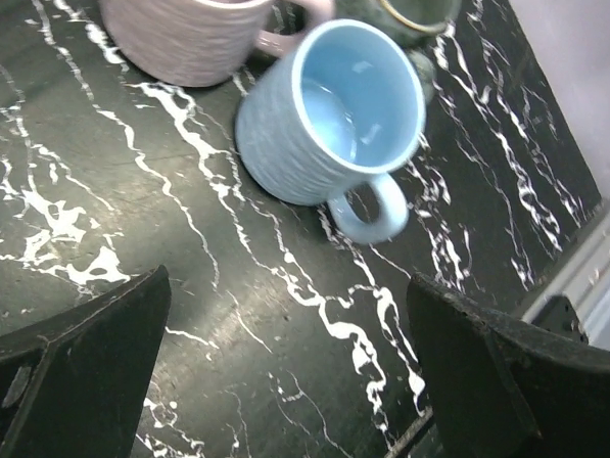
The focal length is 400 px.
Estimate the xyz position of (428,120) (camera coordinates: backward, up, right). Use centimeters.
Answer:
(-37.2, 10.0, 11.4)

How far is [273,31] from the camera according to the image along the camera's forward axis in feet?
1.00

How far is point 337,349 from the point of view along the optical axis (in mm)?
304

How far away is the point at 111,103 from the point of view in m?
0.25

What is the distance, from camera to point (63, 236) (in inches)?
8.98

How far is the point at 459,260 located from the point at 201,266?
0.24 m

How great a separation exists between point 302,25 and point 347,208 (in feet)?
0.49

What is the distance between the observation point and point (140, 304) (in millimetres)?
119

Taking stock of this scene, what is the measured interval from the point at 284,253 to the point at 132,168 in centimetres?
11.8

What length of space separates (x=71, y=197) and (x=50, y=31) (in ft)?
0.34

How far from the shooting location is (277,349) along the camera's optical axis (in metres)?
0.28

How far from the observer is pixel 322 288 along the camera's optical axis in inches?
11.93

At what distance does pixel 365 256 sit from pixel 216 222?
0.12 meters

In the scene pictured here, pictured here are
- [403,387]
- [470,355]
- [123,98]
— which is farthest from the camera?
[403,387]

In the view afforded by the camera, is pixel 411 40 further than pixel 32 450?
Yes

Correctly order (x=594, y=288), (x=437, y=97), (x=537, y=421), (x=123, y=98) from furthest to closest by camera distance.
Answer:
(x=594, y=288)
(x=437, y=97)
(x=123, y=98)
(x=537, y=421)

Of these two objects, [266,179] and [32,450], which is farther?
[266,179]

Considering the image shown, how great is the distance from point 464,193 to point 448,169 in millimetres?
29

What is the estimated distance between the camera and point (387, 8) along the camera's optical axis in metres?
0.24

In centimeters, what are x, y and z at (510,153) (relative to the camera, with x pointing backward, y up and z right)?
(-42.1, 7.8, 21.4)

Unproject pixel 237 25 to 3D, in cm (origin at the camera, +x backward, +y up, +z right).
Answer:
(-21.4, 11.0, -3.6)

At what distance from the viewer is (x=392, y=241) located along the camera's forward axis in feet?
1.11

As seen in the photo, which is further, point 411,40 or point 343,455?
point 343,455
